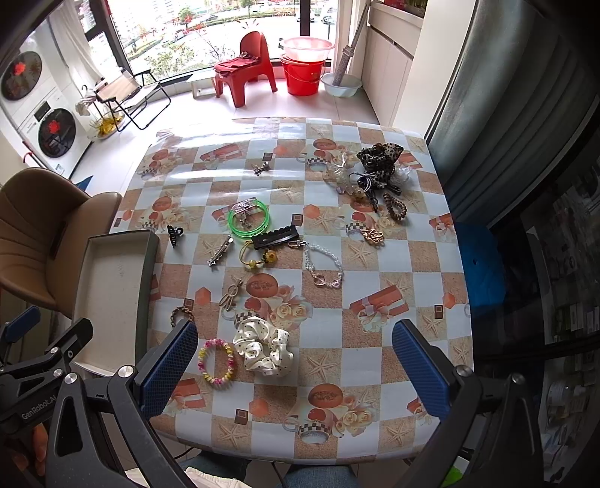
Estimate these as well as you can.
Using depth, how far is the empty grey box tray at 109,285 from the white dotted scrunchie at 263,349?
About 355 mm.

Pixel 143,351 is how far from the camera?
About 318 mm.

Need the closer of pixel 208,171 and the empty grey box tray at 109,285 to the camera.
The empty grey box tray at 109,285.

